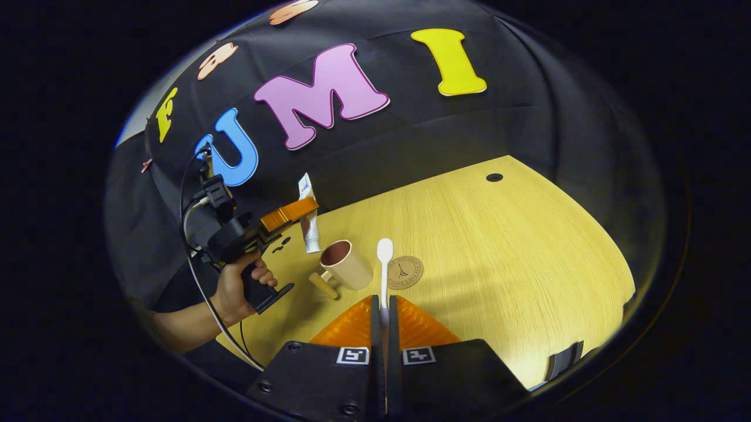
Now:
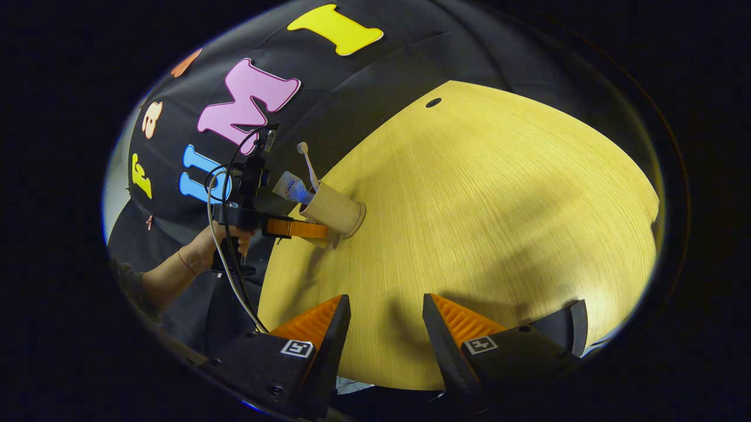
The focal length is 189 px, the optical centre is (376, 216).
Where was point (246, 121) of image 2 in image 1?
[311, 114]
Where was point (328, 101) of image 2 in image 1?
[402, 134]
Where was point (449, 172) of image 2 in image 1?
[513, 256]
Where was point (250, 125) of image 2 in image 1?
[312, 121]
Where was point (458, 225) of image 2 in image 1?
[518, 303]
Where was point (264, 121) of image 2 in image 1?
[330, 123]
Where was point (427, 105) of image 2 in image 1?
[487, 178]
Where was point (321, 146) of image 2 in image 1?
[367, 173]
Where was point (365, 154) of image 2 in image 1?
[414, 201]
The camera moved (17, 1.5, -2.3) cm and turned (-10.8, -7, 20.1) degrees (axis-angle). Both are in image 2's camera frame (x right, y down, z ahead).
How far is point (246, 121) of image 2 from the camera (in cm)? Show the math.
Same point in image 1: (311, 114)
Lens distortion: too large to triangulate
Depth by eye: about 44.2 cm
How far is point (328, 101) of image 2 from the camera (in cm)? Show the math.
Same point in image 1: (402, 134)
Lens distortion: too large to triangulate
Depth by eye: about 48.1 cm
